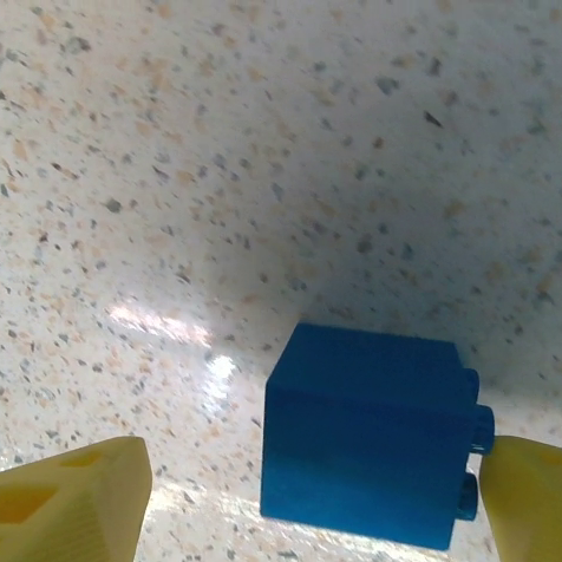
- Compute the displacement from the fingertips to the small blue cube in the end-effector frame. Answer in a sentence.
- Move 1 centimeter right, 1 centimeter up and 0 centimeters back.
